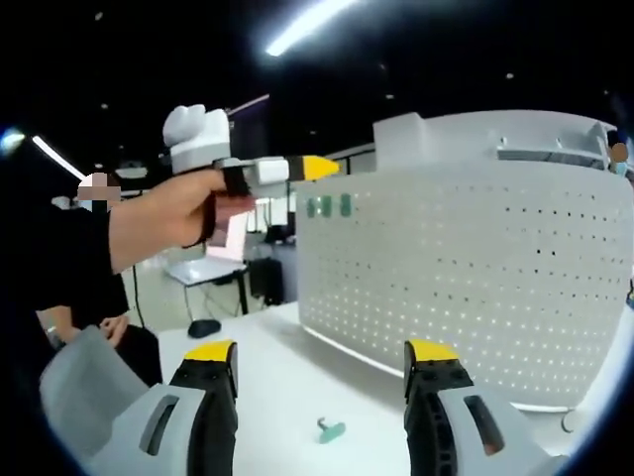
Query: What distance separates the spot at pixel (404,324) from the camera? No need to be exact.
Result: about 32 centimetres
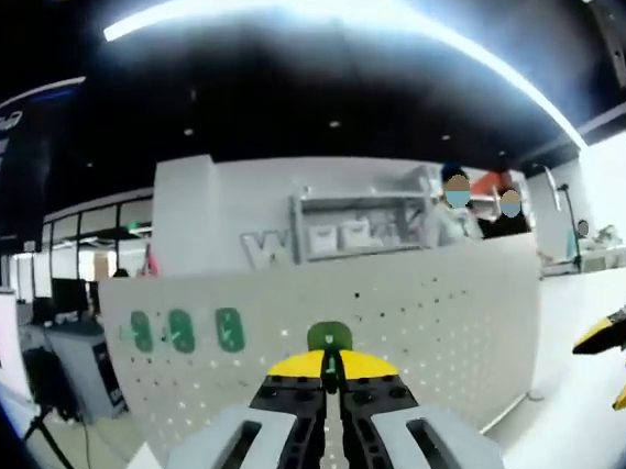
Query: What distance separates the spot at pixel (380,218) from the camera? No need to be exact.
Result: about 297 centimetres
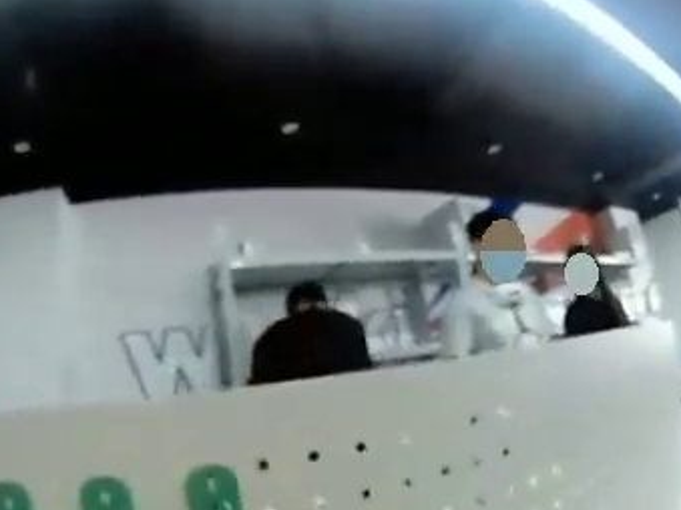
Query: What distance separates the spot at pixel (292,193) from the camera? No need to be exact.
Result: about 306 centimetres
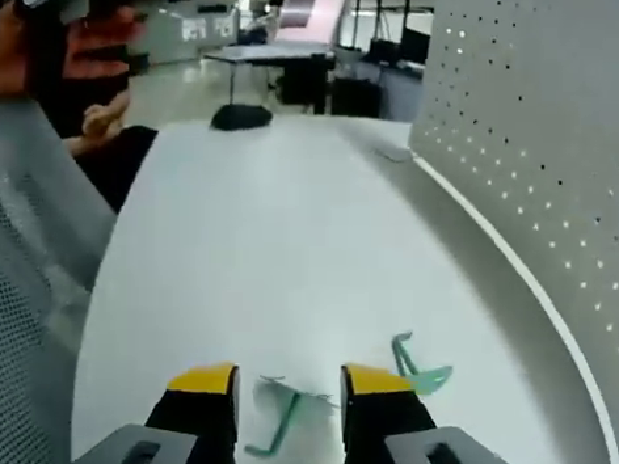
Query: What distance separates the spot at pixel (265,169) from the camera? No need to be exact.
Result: about 31 centimetres
